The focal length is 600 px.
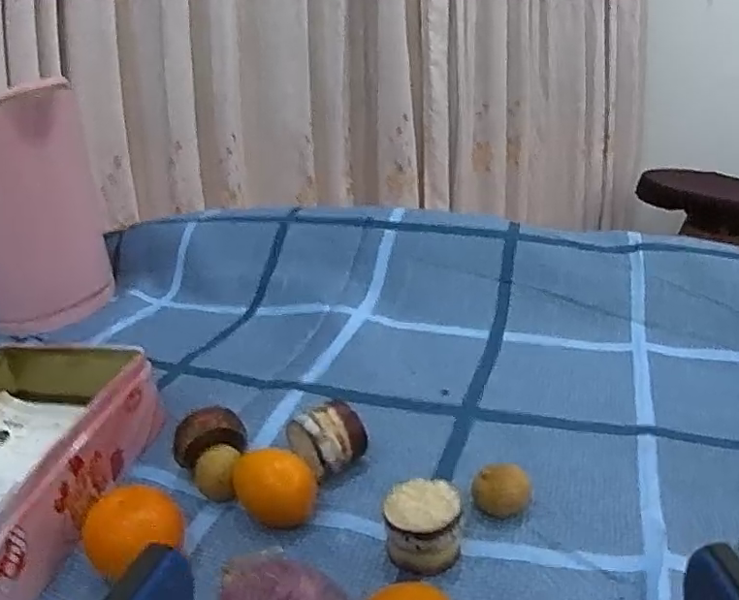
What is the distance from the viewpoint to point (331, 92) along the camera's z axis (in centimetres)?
143.6

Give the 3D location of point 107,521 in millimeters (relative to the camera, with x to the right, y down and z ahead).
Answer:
(-114, 89, 222)

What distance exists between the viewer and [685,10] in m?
2.09

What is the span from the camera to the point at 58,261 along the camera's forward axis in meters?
0.50

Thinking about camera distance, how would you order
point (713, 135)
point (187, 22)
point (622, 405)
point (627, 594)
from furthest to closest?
point (713, 135), point (187, 22), point (622, 405), point (627, 594)

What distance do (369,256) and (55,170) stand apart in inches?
11.88

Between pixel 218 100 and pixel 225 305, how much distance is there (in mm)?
897

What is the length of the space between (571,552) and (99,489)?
0.24m

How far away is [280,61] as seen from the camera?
4.354ft

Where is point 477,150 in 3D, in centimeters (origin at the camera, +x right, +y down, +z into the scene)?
(33.3, -48.1, 183.2)

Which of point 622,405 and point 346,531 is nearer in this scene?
point 346,531

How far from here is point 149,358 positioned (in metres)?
0.43

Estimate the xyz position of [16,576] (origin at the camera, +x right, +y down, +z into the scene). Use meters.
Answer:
(-0.160, 0.113, 0.207)

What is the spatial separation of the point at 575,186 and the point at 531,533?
2.19m

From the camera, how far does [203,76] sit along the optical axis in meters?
1.22

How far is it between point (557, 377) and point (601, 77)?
2141mm

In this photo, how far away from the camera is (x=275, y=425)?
0.34 metres

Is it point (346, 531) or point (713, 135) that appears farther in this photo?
point (713, 135)

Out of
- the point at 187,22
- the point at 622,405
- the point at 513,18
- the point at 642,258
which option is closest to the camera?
the point at 622,405

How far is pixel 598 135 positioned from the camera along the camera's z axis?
2.22 meters

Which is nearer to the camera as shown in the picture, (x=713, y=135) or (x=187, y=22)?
(x=187, y=22)

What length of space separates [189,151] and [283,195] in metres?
0.30

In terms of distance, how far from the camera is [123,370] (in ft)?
1.03
